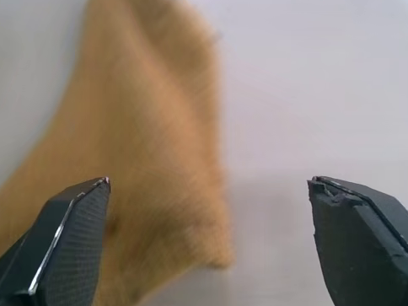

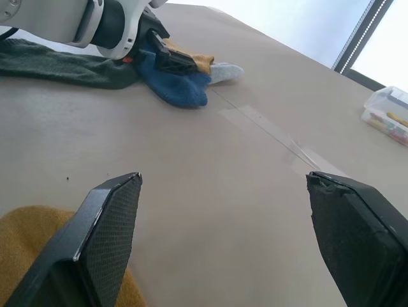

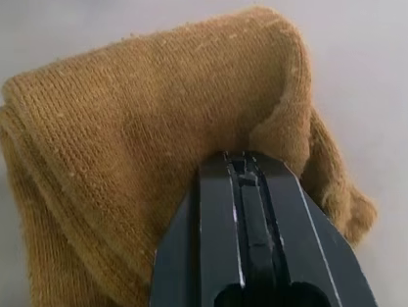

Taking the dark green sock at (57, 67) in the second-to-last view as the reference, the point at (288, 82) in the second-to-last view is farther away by 173 mm.
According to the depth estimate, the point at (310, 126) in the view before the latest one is 361 mm from the camera.
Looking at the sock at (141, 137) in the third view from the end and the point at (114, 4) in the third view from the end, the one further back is the point at (114, 4) in the third view from the end.
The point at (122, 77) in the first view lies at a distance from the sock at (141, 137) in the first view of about 32 mm.
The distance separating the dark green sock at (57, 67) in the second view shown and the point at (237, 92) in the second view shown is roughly 244 mm.
